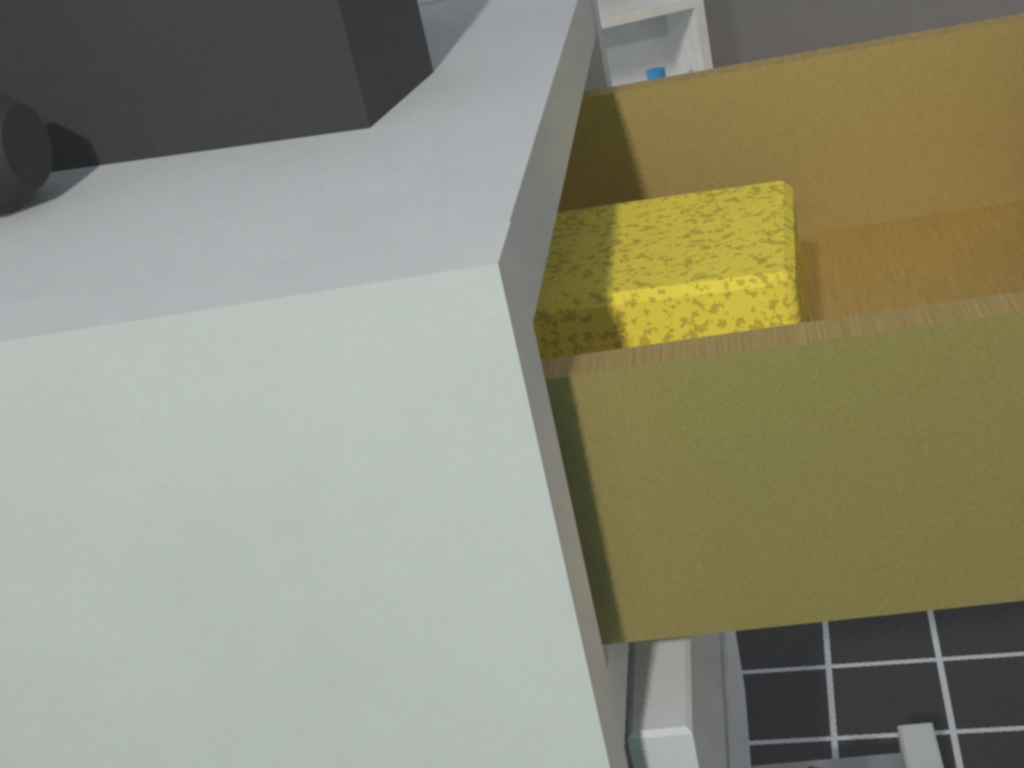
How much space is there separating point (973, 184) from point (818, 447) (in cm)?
19.5

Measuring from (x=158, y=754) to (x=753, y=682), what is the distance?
0.462 meters

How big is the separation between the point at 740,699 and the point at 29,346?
1.001ft

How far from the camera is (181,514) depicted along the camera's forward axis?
212 millimetres

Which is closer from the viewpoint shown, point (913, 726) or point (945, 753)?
point (913, 726)

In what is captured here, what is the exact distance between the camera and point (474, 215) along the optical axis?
21.2 centimetres

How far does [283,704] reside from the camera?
22.7cm

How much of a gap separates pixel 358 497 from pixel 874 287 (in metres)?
0.196

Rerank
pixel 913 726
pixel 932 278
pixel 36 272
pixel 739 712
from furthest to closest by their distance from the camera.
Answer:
pixel 913 726 → pixel 739 712 → pixel 932 278 → pixel 36 272

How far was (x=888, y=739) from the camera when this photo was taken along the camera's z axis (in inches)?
23.72

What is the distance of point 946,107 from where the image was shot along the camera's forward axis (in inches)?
15.07

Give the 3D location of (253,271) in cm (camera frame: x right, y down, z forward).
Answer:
(-3.9, -1.7, 20.8)

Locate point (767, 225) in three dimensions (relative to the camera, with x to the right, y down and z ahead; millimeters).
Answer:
(55, -34, 300)

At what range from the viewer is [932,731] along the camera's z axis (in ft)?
1.583

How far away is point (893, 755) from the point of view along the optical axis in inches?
19.35

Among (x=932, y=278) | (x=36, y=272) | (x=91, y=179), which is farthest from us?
(x=932, y=278)

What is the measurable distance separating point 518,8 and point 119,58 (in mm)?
121

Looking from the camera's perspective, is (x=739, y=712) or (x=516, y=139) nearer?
(x=516, y=139)

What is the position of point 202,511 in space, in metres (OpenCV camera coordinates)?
(-0.047, 0.020, 0.212)

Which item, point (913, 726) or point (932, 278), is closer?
point (932, 278)

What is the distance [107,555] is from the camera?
21.7 centimetres

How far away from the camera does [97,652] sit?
22.6 centimetres

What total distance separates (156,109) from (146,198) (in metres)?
0.033
